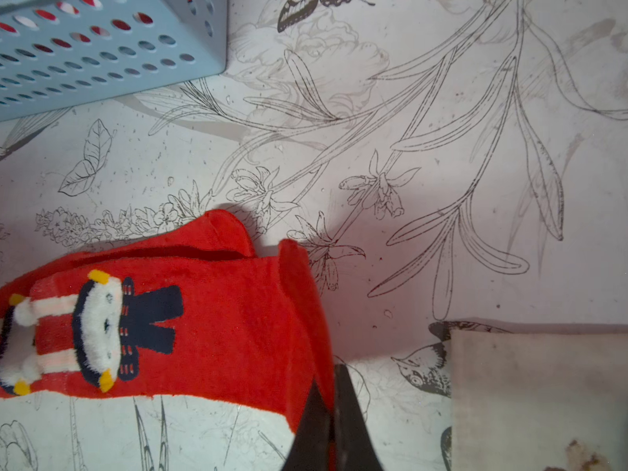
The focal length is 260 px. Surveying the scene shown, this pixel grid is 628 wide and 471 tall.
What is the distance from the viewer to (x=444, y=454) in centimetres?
13.1

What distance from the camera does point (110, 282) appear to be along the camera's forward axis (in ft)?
0.590

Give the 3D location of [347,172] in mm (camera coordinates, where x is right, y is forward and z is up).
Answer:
(21, 160, 36)

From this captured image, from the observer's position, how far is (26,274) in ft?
0.727

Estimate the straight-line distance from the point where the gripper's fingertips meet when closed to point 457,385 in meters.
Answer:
0.071

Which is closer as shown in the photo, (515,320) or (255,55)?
(515,320)

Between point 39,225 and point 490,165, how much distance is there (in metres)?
0.341

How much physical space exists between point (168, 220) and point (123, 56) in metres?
0.100

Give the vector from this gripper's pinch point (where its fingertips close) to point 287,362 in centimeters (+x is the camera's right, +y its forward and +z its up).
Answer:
(-2.1, 5.1, -1.5)

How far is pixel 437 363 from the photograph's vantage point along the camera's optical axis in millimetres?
136

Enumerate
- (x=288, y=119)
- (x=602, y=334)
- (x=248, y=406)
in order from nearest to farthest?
(x=602, y=334)
(x=248, y=406)
(x=288, y=119)

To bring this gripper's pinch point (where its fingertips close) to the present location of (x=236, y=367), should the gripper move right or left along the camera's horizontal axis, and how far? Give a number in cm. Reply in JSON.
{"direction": "left", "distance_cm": 5.1}

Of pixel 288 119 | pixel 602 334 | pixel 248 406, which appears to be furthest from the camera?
pixel 288 119

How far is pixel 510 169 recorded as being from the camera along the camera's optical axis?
134mm

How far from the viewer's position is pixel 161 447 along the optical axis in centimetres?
18.1

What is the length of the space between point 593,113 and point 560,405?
0.132 metres

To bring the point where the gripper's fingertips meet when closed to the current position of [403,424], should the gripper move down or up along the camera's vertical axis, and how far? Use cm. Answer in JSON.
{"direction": "down", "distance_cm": 4.4}

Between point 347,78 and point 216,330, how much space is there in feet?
0.541

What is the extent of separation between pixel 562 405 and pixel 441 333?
0.178 feet

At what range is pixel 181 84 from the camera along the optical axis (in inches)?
8.10

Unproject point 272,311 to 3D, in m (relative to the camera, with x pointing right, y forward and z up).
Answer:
(-0.023, 0.152, -0.040)

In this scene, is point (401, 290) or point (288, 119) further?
point (288, 119)

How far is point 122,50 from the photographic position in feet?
0.558

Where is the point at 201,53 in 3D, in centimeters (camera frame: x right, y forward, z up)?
(-7.2, 17.3, 10.9)

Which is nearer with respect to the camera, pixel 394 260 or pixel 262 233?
pixel 394 260

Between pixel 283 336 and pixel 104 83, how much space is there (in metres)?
0.213

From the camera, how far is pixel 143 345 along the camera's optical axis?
0.563 ft
